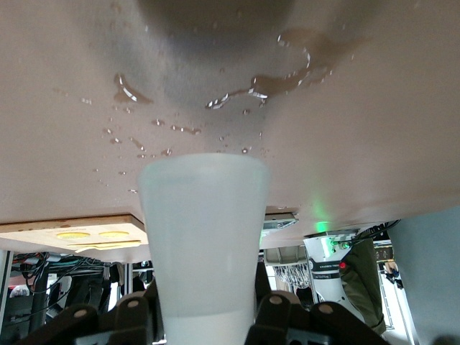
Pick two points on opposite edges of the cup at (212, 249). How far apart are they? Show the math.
True size ≈ 5.1 cm
Opposite edges: (150, 249), (258, 249)
Size in the image = 258 - 150 = 108 px
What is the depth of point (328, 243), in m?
1.159
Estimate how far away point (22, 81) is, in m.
0.160
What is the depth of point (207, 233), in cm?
11.9
